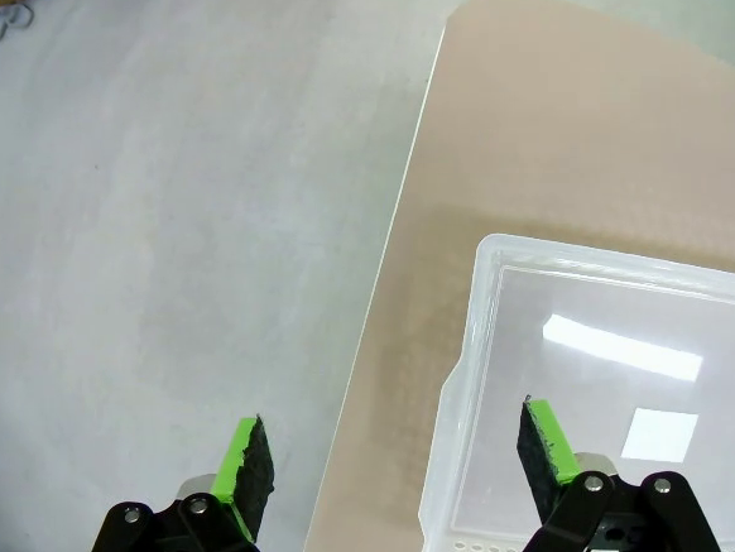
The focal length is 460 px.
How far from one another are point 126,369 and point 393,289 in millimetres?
1466

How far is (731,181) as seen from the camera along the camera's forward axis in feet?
0.713

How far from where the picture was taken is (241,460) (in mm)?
111

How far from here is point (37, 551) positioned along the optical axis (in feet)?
5.791

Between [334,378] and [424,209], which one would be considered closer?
[424,209]

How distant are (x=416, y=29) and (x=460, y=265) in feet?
3.544

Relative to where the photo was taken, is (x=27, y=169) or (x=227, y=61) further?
(x=27, y=169)

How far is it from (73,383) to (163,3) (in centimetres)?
146.5

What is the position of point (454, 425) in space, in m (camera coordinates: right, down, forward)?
(0.040, 0.070, 0.203)

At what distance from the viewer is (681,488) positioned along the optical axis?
81 millimetres

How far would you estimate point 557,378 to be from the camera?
0.254m

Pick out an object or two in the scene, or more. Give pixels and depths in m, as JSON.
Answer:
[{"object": "half-cropped basket", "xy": [479, 349], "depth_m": 0.198}]

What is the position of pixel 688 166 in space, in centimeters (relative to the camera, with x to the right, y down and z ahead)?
(19.6, -6.8, 22.6)

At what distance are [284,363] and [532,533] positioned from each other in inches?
42.35

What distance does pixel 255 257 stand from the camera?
127.2cm

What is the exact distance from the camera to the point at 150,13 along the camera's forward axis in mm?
1327

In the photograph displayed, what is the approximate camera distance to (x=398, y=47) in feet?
3.709
